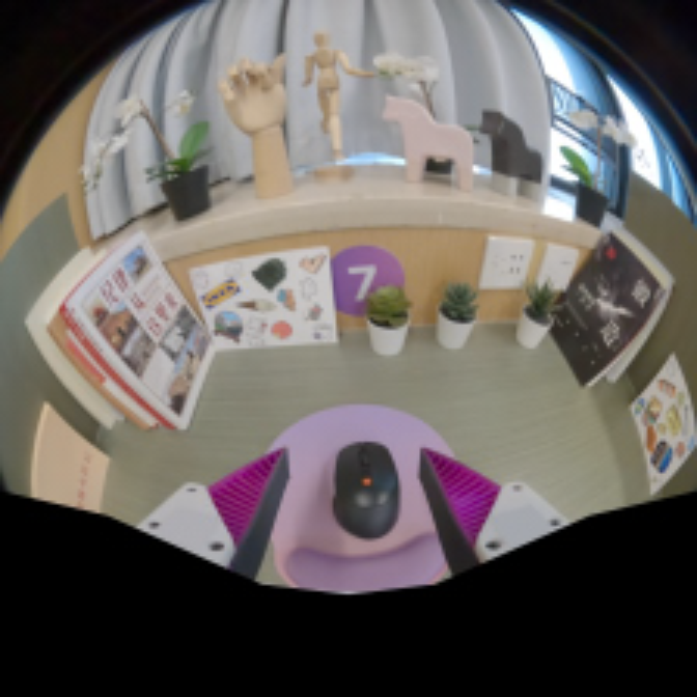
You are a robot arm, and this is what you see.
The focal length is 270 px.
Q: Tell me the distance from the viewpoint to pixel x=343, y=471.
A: Approx. 24.4 cm
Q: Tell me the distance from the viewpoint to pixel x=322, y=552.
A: Approx. 21.1 cm
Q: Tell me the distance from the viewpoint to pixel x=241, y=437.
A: Approx. 31.8 cm
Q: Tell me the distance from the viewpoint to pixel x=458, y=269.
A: Approx. 36.5 cm
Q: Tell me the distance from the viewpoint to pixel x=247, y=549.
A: Approx. 7.0 cm
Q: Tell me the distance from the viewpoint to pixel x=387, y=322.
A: Approx. 36.6 cm
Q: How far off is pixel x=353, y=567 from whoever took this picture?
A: Approx. 19.2 cm
